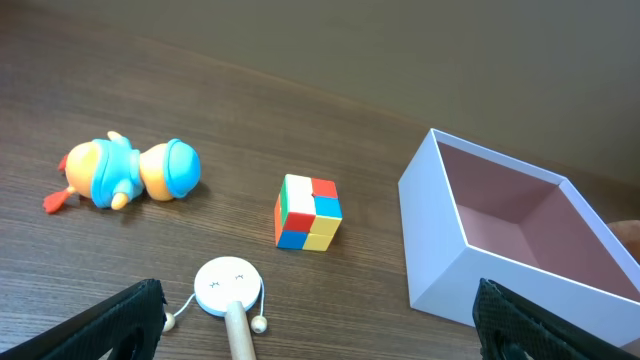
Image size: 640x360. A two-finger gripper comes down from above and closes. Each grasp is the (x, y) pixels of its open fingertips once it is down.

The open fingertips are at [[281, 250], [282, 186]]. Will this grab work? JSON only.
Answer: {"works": true}

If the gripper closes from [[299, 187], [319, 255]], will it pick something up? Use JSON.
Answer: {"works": true}

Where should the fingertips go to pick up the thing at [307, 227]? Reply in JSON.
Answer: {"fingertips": [[261, 206], [344, 228]]}

